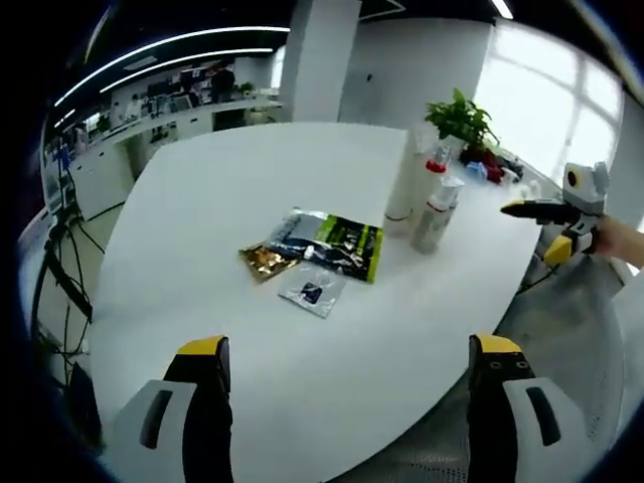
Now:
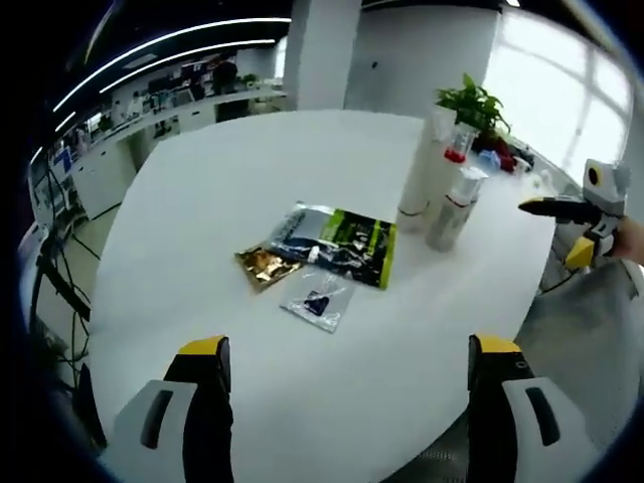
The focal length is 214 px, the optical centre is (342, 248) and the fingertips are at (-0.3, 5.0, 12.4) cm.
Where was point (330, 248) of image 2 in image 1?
[323, 247]
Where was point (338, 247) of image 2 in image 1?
[330, 247]
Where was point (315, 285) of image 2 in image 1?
[310, 278]
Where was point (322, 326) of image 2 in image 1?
[316, 312]
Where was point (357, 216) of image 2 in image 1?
[348, 221]
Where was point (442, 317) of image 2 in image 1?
[425, 309]
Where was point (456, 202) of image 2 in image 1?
[436, 208]
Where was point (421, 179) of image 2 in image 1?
[405, 188]
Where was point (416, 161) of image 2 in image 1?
[400, 172]
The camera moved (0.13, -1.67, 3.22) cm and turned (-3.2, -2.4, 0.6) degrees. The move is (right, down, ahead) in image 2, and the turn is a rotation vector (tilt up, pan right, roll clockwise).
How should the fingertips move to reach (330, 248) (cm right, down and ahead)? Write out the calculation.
In image 1: (323, 247)
Lens distortion: too large to triangulate
Estimated depth ≈ 26.5 cm
Right of the camera = (x - centre x) × depth / focal length = (330 - 342) × 26.5 / 214 = -1.5 cm
Down from the camera = (y - centre y) × depth / focal length = (248 - 248) × 26.5 / 214 = 0.0 cm
From the fingertips = (right, down, depth) - fingertips = (-1.5, 0.0, 26.5) - (-0.3, 5.0, 12.4) = (-1.2, -5.0, 14.1) cm
Would closing now pinch that exact spot? no
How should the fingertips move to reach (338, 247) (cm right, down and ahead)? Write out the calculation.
In image 1: (330, 247)
Lens distortion: small
Without the rotation = (330, 247) rotated by (3.2, 2.4, -0.6) degrees = (339, 235)
Disparity in y = 235 - 247 = -12 px
Pixels from centre = 235 - 248 = -13 px
Depth = (focal length × move down - pixels from centre × move ahead) / disparity = (214 × (-1.67) - (-13) × 3.22) / (-12) = (-357.38 - (-41.86)) / (-12) = -315.52 / (-12) = 26.3 cm
Right of the camera = (x - centre x) × depth / focal length = (338 - 342) × 26.3 / 214 = -0.5 cm
Down from the camera = (y - centre y) × depth / focal length = (247 - 248) × 26.3 / 214 = -0.1 cm
From the fingertips = (right, down, depth) - fingertips = (-0.5, -0.1, 26.3) - (-0.3, 5.0, 12.4) = (-0.2, -5.1, 13.9) cm
Would closing now pinch that exact spot? no
